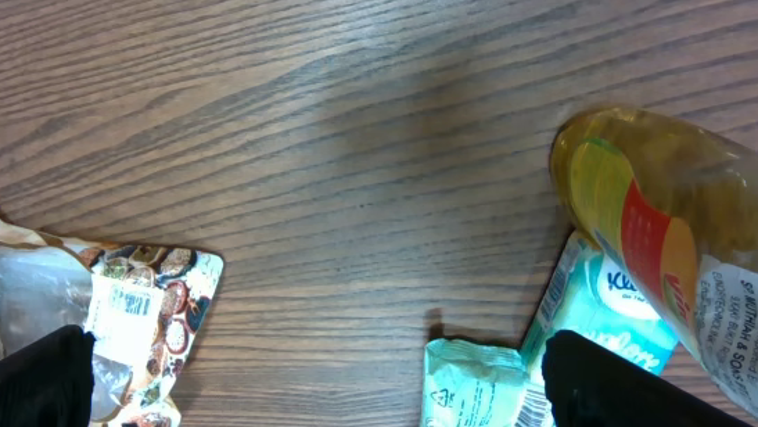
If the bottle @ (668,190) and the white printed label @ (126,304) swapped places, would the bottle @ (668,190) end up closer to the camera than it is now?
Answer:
No.
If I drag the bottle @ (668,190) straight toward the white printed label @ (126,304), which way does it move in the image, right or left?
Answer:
Left.
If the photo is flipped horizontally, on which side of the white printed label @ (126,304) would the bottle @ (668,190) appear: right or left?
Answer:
Left.
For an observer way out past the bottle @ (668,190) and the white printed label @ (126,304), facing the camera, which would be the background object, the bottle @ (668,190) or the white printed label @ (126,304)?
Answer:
The bottle.
